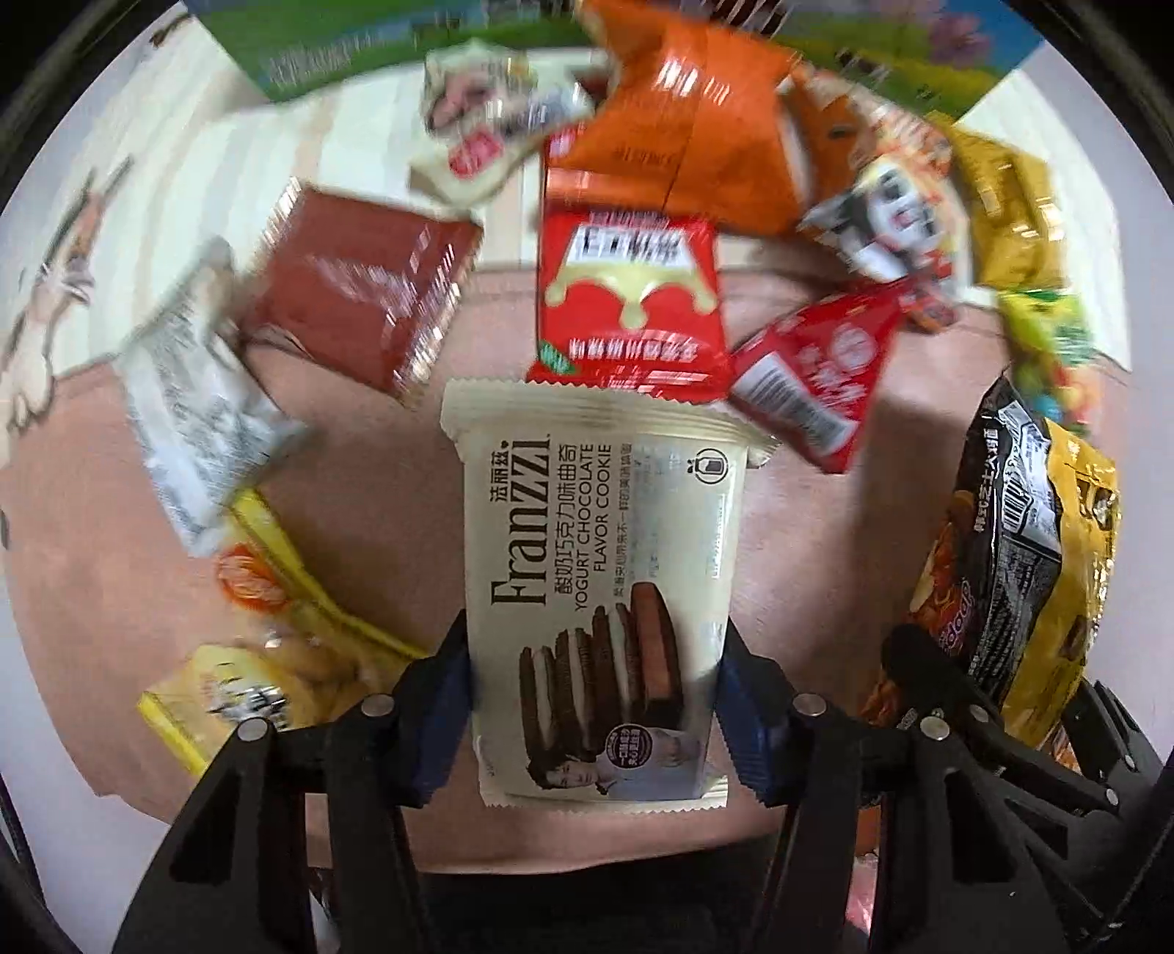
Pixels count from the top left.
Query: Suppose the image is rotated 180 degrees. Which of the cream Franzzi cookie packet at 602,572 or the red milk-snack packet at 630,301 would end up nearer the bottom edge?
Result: the red milk-snack packet
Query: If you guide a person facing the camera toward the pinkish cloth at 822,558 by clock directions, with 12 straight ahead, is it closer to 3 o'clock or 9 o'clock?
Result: 9 o'clock
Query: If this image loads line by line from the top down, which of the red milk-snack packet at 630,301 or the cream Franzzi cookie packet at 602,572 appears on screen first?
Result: the red milk-snack packet
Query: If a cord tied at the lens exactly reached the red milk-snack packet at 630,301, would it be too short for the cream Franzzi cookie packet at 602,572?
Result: no
